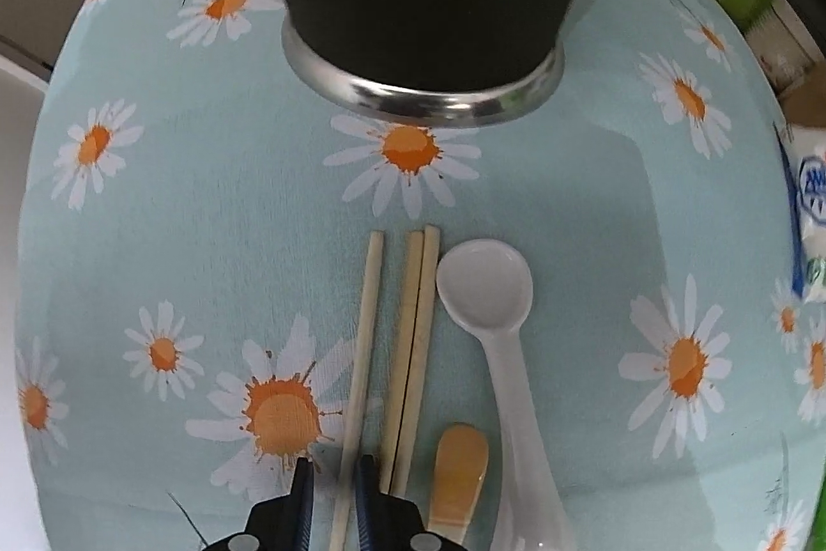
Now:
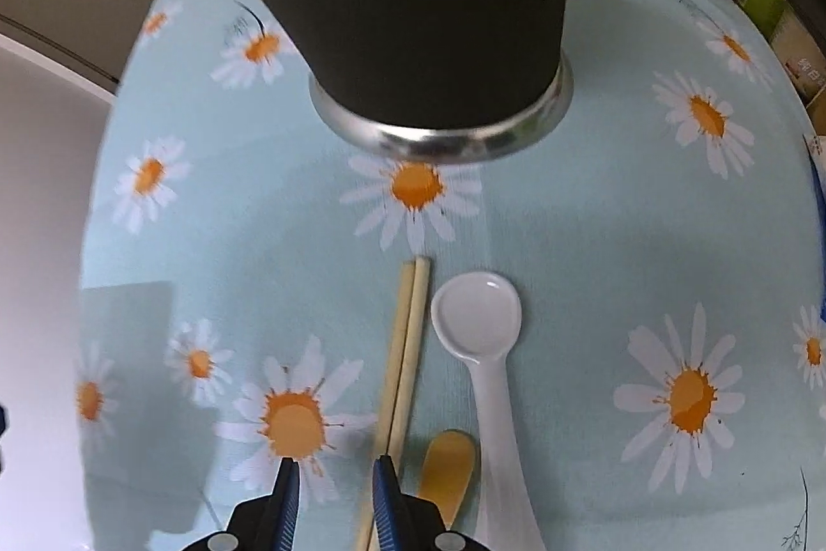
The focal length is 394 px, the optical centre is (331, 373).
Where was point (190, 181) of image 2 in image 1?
[143, 147]
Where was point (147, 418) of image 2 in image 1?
[104, 422]
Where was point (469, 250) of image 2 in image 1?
[471, 216]
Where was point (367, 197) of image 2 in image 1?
[355, 159]
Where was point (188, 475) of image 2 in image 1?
[159, 484]
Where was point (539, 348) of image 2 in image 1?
[548, 319]
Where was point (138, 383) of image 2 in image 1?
[91, 383]
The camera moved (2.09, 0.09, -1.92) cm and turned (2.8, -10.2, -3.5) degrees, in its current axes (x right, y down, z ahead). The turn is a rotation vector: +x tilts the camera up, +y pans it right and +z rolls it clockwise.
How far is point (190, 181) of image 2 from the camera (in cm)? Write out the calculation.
Match in image 1: (143, 147)
Lens distortion: too large to triangulate
Depth by eye: about 17.3 cm
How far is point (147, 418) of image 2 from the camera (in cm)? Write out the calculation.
Match in image 1: (104, 422)
Lens distortion: too large to triangulate
Depth by eye: about 18.1 cm
